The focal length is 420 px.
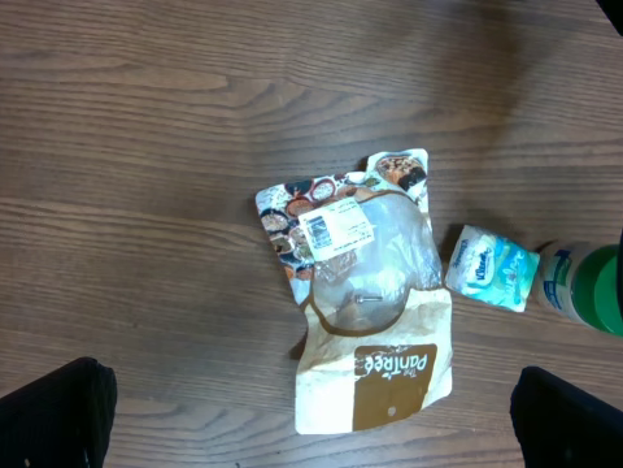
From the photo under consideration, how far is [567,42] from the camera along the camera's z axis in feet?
1.21

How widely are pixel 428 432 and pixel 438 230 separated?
0.600 ft

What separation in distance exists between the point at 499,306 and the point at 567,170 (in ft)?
0.44

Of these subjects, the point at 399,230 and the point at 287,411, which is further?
the point at 287,411

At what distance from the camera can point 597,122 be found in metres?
0.37

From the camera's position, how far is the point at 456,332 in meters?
0.38

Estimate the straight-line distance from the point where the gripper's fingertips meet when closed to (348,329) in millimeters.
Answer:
251

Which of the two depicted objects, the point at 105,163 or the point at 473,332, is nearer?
the point at 105,163

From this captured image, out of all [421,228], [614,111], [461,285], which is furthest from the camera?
[614,111]

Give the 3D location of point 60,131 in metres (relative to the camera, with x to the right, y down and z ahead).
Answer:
(-0.211, -0.085, 0.351)

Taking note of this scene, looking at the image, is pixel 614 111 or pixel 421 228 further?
pixel 614 111

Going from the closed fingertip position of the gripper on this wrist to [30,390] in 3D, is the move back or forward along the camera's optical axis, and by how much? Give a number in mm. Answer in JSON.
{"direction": "back", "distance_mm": 21}

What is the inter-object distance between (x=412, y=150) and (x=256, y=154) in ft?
0.42

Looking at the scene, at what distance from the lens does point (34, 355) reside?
0.36 metres

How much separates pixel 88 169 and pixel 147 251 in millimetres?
84

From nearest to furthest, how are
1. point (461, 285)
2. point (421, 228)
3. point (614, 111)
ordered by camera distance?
1. point (461, 285)
2. point (421, 228)
3. point (614, 111)

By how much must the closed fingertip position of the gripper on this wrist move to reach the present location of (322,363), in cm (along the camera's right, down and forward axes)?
(0.9, 6.5, 22.7)

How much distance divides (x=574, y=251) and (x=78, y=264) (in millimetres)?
404

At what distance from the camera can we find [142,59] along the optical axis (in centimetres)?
35.1

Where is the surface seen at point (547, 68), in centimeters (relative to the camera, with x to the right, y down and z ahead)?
(20.7, -14.5, 36.8)

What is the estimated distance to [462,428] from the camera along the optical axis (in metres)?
0.38

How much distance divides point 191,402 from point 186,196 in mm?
179

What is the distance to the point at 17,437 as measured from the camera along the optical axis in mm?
68

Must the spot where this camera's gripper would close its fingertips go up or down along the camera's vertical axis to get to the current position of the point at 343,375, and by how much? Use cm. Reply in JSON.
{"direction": "down", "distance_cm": 7.3}

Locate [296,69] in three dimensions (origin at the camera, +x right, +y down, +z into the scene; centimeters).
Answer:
(-1.3, -13.9, 35.7)

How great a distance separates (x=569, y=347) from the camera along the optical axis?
383mm

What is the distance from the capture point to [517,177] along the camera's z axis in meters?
0.37
